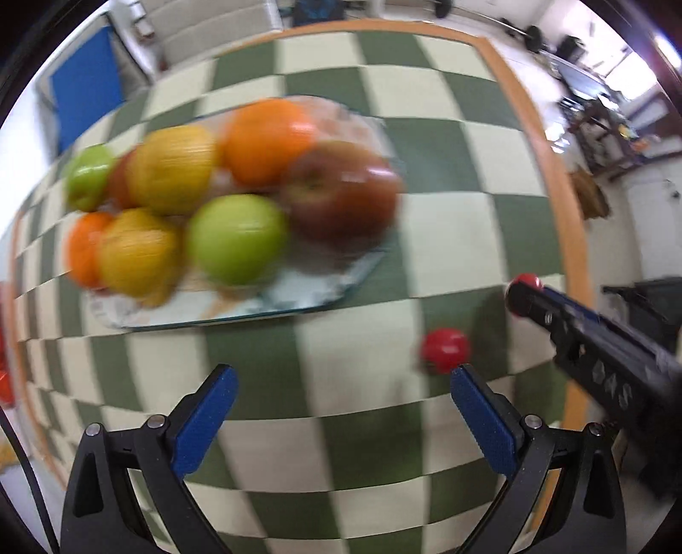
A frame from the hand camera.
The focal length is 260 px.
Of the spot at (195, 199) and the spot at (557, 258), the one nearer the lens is the spot at (195, 199).
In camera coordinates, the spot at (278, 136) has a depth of 5.0 inches.
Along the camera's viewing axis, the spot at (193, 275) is 6.5 inches out.
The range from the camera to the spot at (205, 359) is 6.8 inches.
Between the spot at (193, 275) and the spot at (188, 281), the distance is 0.2 inches.
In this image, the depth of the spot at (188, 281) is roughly 6.5 inches.
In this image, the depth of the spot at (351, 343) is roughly 6.9 inches.
